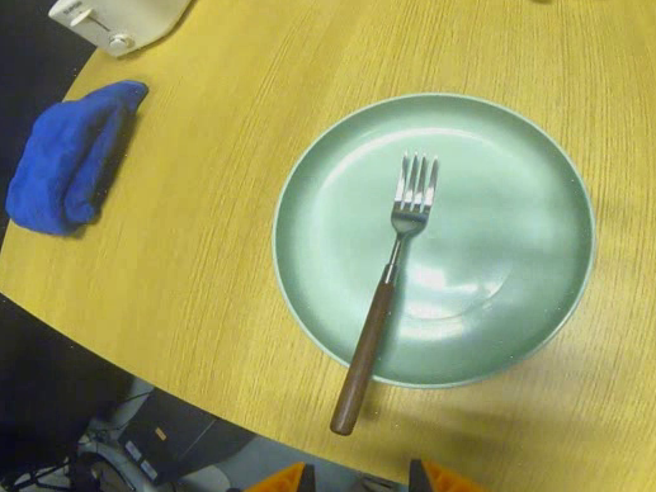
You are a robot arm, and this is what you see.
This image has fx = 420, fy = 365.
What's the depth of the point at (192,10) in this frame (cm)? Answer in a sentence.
The point at (192,10) sits 48.9 cm from the camera.
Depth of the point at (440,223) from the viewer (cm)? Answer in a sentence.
Seen from the camera, the point at (440,223) lies at a depth of 26.6 cm.
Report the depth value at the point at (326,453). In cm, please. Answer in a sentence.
Relative to the camera, the point at (326,453) sits at a depth of 25.4 cm.
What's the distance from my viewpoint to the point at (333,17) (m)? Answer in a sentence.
The point at (333,17) sits 0.375 m from the camera.
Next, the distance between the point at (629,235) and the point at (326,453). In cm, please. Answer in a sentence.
The point at (326,453) lies at a distance from the point at (629,235) of about 27.0 cm.
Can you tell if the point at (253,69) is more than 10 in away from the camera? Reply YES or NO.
YES.
